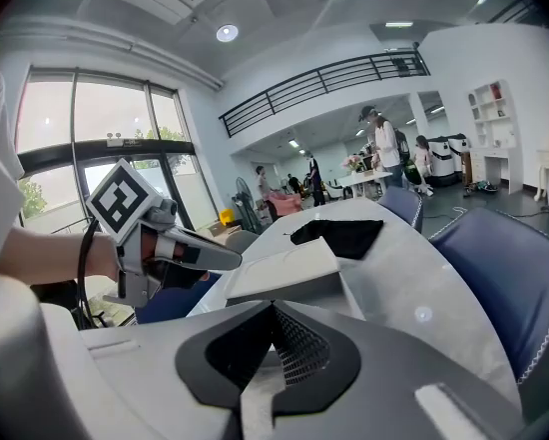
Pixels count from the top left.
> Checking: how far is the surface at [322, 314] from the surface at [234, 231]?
301.1 centimetres
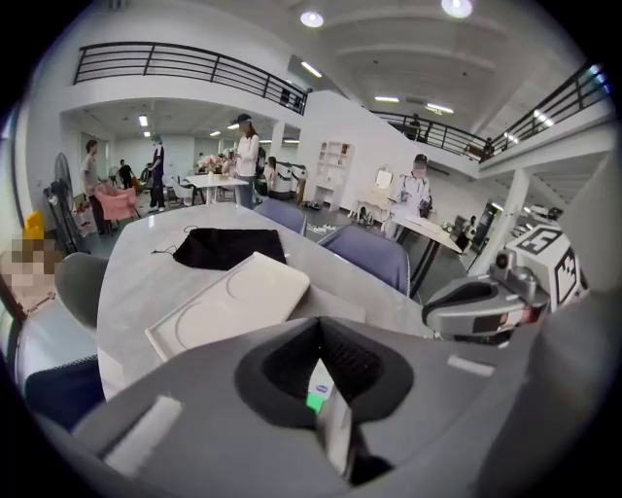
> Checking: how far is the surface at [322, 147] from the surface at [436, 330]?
437.5 centimetres
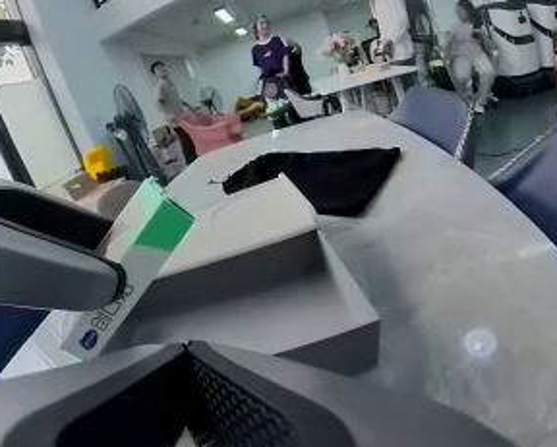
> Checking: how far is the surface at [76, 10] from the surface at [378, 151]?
437.2 centimetres
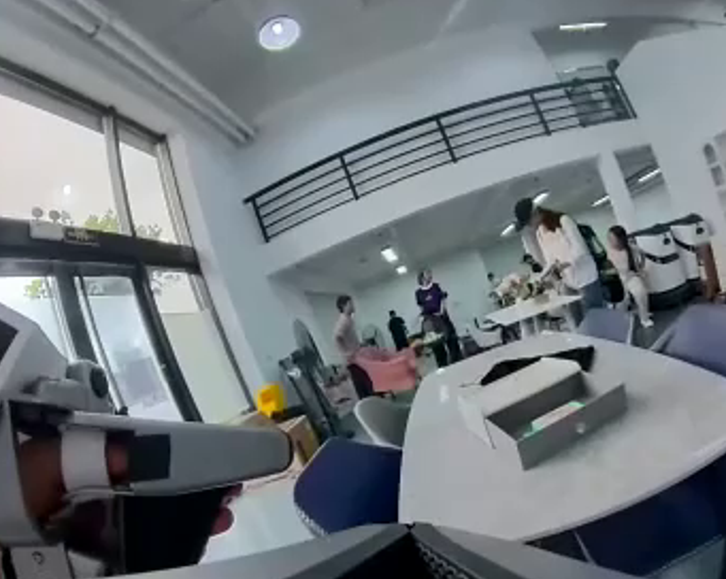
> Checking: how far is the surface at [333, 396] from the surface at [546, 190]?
435.0 centimetres
